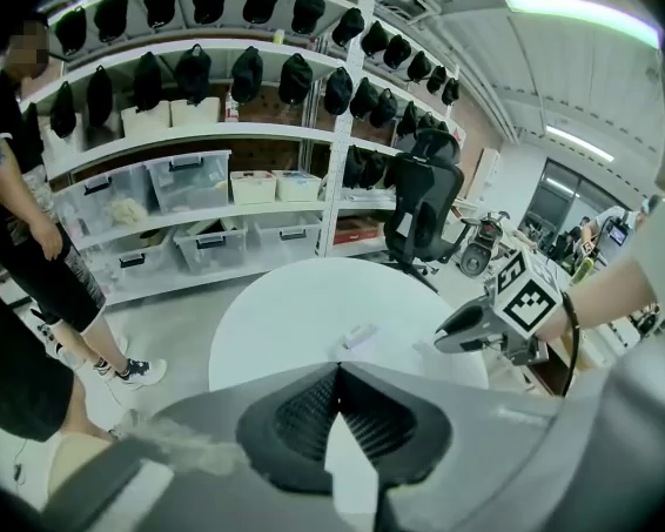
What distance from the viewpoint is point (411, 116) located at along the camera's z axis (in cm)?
94.2

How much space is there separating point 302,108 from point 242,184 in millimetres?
957

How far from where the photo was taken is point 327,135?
88.3 centimetres

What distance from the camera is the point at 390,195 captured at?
1521mm

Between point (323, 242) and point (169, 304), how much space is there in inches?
47.07

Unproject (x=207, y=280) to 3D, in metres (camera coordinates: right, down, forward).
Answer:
(-0.807, 0.086, 1.007)

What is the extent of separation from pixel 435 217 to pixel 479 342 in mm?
1009

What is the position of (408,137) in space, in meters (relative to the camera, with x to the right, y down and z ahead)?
(0.569, -0.973, 1.126)

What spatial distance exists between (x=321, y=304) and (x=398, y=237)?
1075 mm

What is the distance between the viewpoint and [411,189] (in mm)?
1049

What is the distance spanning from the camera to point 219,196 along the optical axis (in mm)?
822

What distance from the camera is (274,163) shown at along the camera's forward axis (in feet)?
4.511

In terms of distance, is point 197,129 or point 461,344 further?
point 197,129

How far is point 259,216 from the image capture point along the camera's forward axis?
3.635ft

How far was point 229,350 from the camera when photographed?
232 millimetres

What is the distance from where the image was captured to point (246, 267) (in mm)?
1118

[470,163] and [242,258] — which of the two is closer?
[242,258]

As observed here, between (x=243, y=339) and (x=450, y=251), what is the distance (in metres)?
1.441

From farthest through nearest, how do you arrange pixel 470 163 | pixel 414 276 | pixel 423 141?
pixel 470 163, pixel 414 276, pixel 423 141

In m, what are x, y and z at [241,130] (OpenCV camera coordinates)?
(-0.433, -0.652, 0.685)

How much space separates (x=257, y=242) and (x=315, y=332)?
0.932 meters

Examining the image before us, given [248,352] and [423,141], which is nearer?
[248,352]

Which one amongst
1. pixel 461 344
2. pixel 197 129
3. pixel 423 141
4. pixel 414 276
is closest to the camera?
pixel 461 344
